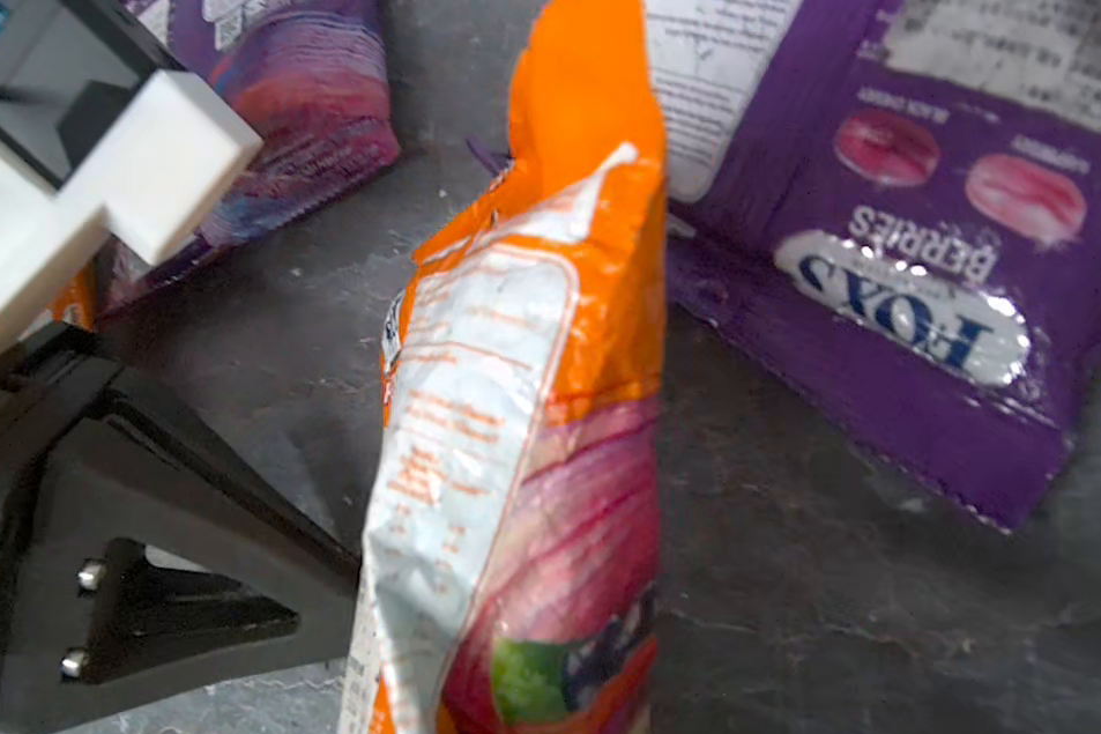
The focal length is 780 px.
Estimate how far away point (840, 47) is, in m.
0.152
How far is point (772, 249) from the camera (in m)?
0.156
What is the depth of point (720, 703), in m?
0.157
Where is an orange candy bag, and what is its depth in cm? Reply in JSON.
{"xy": [510, 543], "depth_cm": 9.1}
